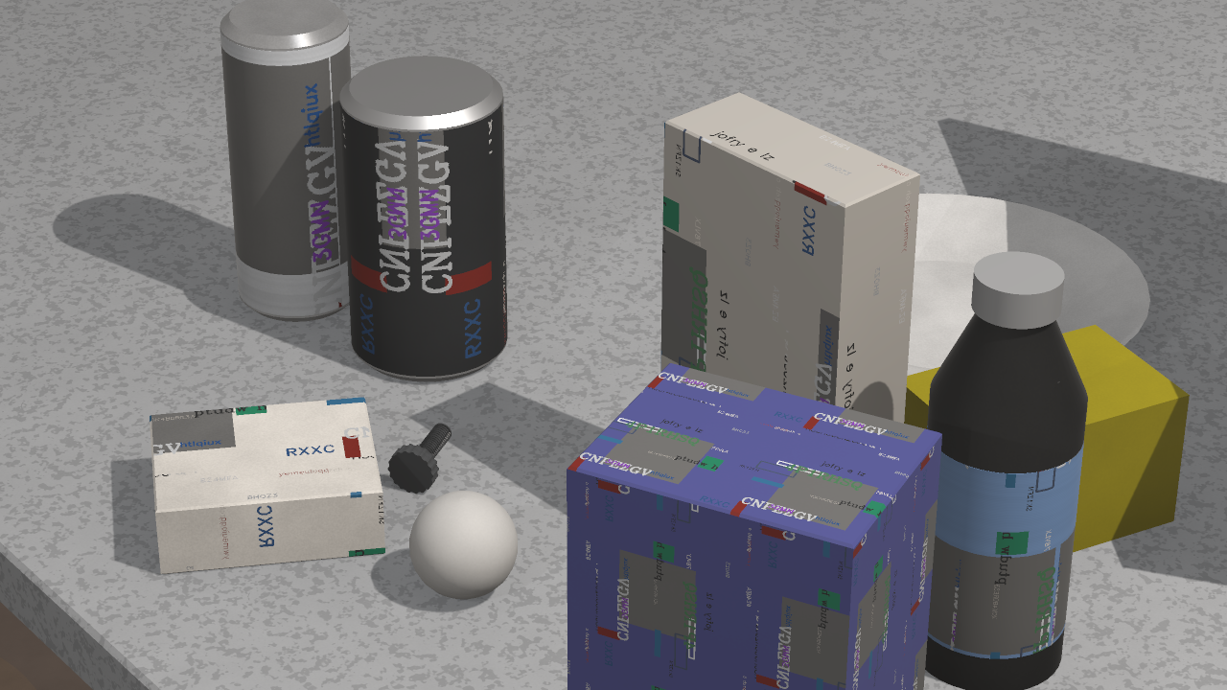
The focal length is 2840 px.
camera to the bolt near x=419, y=461 distance pls
(in centimeters)
approximately 109.7 cm
Compared with the can near x=425, y=217, is the surface at x=852, y=516 farther from the camera? (yes/no)
no
Estimate the camera's range to the surface at x=1057, y=233. (in centimeters)
approximately 126.2 cm
Depth-wise, which is further back, the surface at x=915, y=314 or the box near x=266, y=485?
the surface at x=915, y=314
Quick one: depth of the surface at x=187, y=434 in centimeters?
approximately 108.8 cm
The surface at x=1217, y=527 or the surface at x=726, y=686: which one is nearer the camera?
the surface at x=726, y=686
How far does the camera sit from the surface at x=992, y=567 in centimeters?
approximately 97.0 cm
Using depth, how far is the surface at x=915, y=314 from the can near x=425, y=217 in centimeters?
approximately 22.6 cm
